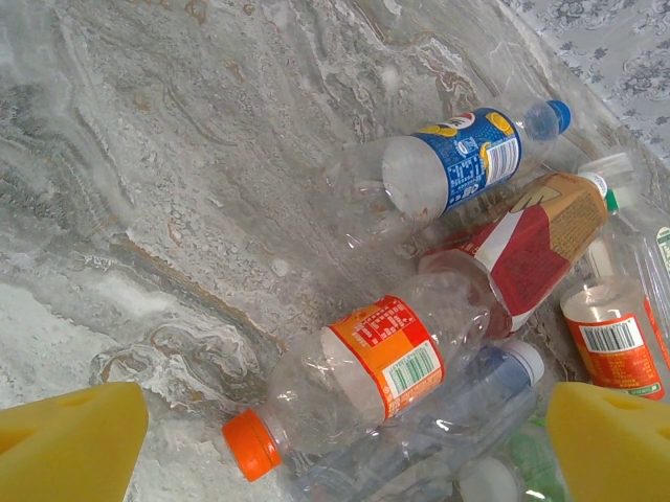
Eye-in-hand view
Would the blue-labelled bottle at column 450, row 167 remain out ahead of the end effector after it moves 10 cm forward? Yes
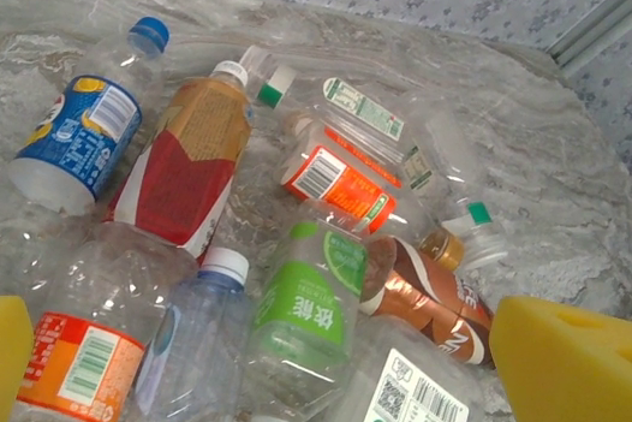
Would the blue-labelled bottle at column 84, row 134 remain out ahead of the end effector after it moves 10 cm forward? Yes
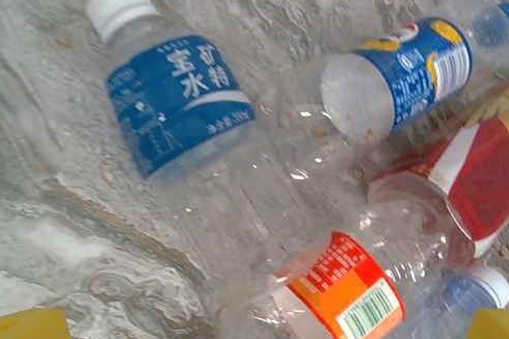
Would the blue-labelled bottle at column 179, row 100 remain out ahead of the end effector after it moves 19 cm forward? No
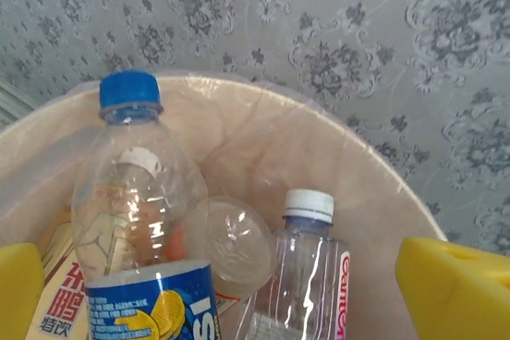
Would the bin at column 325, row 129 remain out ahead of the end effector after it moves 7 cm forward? Yes
